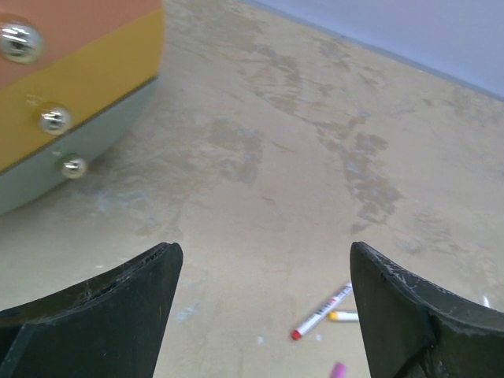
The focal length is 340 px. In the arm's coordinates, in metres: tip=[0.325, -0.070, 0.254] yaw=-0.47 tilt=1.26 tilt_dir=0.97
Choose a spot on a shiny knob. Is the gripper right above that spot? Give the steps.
Shiny knob: at (73, 164)
Going straight down, the gripper lands at: (186, 297)
Error right in the image ≈ -0.118 m
Error up in the image ≈ 0.100 m
Image right, in the arm's axes = (cos(yaw), sin(yaw)) = (cos(-0.47), sin(-0.47)) = (0.892, -0.453)
Image up, in the arm's axes = (-sin(yaw), cos(yaw)) = (0.453, 0.892)
Move = error right × image right + error up × image up = -0.118 × (0.892, -0.453) + 0.100 × (0.453, 0.892) = (-0.060, 0.143) m
Target = tip + move = (0.325, -0.070) + (-0.060, 0.143) = (0.265, 0.073) m
Distance to move = √((-0.060)² + 0.143²) = 0.155 m
Lined up (within 0.02 m)? 0.155 ≥ 0.02, so no
